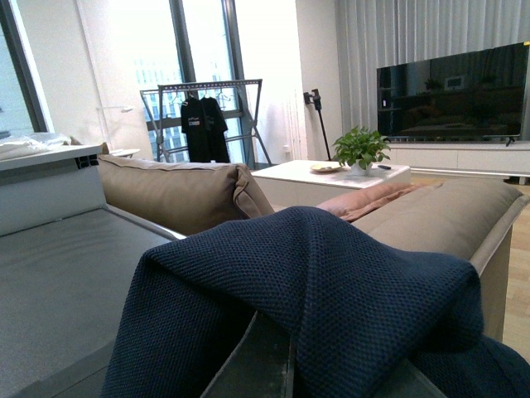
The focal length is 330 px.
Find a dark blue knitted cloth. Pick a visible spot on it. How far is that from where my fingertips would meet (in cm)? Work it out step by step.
Where the fingertips would meet: at (297, 264), depth ≈ 10.2 cm
Dark blue knitted cloth: at (361, 303), depth ≈ 6.4 cm
Forward = object depth − fingertip depth = 6.4 − 10.2 = -3.8 cm
Right of the fingertips ≈ 0.9 cm
Down from the fingertips ≈ 0.1 cm
Total distance = √(forward² + right² + down²) = √((-3.8)² + 0.9² + 0.1²) = 3.9 cm
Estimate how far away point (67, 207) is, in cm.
60.3
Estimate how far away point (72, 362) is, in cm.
21.4
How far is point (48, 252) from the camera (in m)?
0.433
